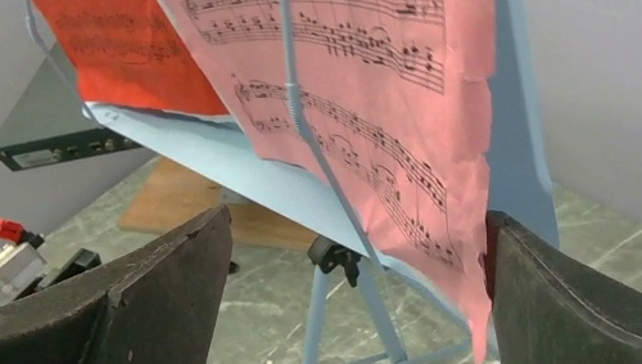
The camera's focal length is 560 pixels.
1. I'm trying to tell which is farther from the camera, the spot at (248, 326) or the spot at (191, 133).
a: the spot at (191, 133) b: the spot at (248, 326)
b
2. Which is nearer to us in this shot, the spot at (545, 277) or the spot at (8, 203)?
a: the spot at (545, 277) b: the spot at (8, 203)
a
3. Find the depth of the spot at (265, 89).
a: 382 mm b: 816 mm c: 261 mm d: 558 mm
c
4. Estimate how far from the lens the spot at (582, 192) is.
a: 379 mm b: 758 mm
b
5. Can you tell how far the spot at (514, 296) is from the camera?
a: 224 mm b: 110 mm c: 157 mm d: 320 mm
b
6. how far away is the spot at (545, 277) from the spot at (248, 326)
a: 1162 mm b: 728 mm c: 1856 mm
b
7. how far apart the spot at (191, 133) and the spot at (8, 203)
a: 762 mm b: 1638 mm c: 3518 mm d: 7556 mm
a
